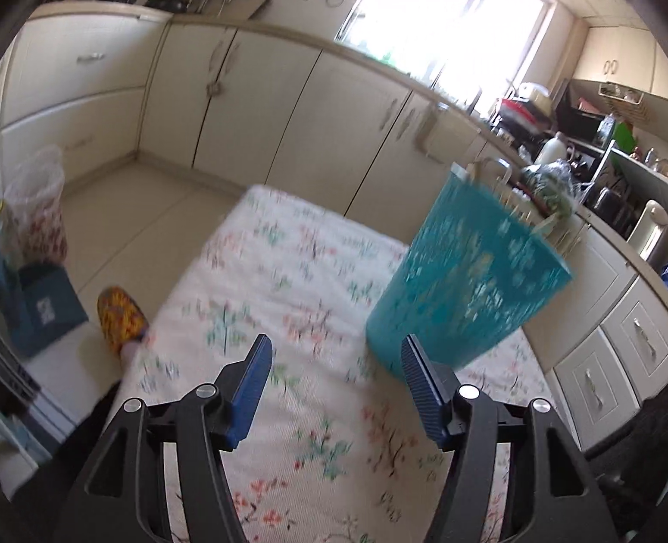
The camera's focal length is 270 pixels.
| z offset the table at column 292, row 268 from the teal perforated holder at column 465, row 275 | 4 in. |
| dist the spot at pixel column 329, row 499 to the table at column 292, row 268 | 8 in. |
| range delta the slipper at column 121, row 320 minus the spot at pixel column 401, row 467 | 10 in. |
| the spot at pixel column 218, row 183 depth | 42 in. |
